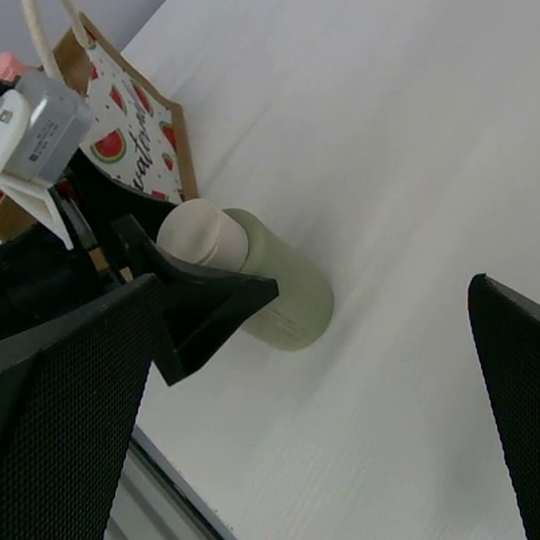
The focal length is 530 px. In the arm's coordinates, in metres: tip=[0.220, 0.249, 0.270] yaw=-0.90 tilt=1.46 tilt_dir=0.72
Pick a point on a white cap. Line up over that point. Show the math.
White cap: pixel (200, 235)
Where the gripper would land: (475, 434)
Offset right in the picture ≈ -0.121 m
Offset up in the picture ≈ 0.096 m
Picture right, in the arm's axes = (cos(yaw), sin(yaw)) = (cos(-0.90), sin(-0.90)) = (0.622, -0.783)
Picture up, in the arm's axes = (-sin(yaw), cos(yaw)) = (0.783, 0.622)
Move = offset right × picture right + offset up × picture up = -0.121 × (0.622, -0.783) + 0.096 × (0.783, 0.622) = (0.000, 0.154) m
Goal = tip + move = (0.220, 0.249) + (0.000, 0.154) = (0.220, 0.403) m
Distance to move = √(0.000² + 0.154²) = 0.154 m
Lined up before the move (within 0.02 m)? 0.154 ≥ 0.02, so no
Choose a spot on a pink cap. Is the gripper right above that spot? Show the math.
Pink cap: pixel (3, 67)
Where the gripper would land: (475, 434)
Offset right in the picture ≈ -0.296 m
Offset up in the picture ≈ 0.264 m
Picture right, in the arm's axes = (cos(yaw), sin(yaw)) = (cos(-0.90), sin(-0.90)) = (0.622, -0.783)
Picture up, in the arm's axes = (-sin(yaw), cos(yaw)) = (0.783, 0.622)
Move = offset right × picture right + offset up × picture up = -0.296 × (0.622, -0.783) + 0.264 × (0.783, 0.622) = (0.023, 0.396) m
Goal = tip + move = (0.220, 0.249) + (0.023, 0.396) = (0.243, 0.645) m
Distance to move = √(0.023² + 0.396²) = 0.397 m
Lined up (within 0.02 m)? 0.397 ≥ 0.02, so no
